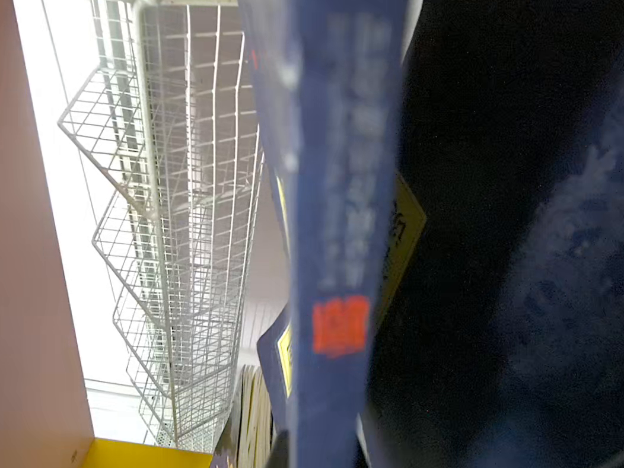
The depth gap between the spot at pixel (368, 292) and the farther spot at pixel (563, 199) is 3.4 centimeters.
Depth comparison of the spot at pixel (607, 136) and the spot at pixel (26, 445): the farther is the spot at pixel (26, 445).
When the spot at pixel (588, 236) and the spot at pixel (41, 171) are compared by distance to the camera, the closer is the spot at pixel (588, 236).
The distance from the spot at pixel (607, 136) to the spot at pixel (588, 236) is 1.9 centimeters.
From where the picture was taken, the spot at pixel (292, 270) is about 4.8 centimeters away.
